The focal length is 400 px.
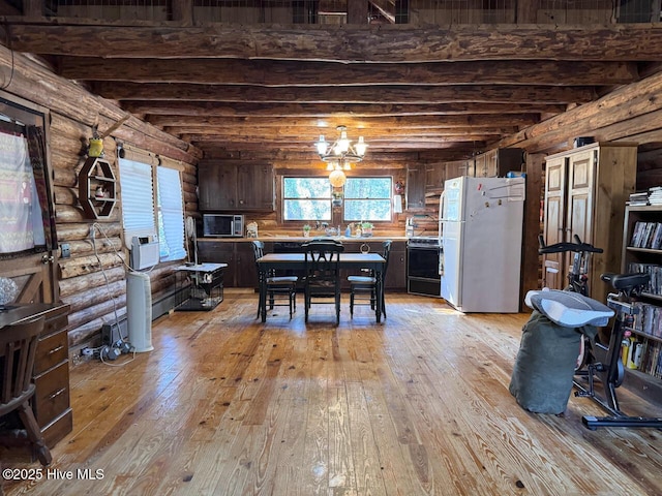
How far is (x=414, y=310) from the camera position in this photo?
5.49 metres

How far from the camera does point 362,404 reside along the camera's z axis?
8.86ft

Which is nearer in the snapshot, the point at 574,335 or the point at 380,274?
the point at 574,335

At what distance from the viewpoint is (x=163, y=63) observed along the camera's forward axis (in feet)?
11.1

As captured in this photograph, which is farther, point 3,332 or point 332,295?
point 332,295

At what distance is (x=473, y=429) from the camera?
2398 mm

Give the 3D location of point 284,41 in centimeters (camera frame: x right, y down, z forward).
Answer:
(-33, -148, 288)

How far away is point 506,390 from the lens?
9.64ft

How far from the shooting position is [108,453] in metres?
2.15

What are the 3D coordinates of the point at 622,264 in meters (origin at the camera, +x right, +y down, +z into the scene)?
(2.31, 0.13, 3.19)

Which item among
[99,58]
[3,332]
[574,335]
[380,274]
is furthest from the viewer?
[380,274]

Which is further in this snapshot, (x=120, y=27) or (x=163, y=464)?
(x=120, y=27)

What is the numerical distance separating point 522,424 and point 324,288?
2.66 m

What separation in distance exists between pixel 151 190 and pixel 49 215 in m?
2.14

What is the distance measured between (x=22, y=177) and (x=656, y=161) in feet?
16.2

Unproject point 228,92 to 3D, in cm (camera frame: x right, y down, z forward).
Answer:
(-104, -157, 405)

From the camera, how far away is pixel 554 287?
418 centimetres

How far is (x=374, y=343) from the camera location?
4.01 metres

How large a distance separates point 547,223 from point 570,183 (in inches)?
23.9

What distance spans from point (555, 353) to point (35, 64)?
4254 mm

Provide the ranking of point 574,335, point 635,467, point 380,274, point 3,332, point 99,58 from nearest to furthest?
point 3,332 < point 635,467 < point 574,335 < point 99,58 < point 380,274

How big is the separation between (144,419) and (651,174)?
4.35 metres

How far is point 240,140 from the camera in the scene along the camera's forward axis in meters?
6.41
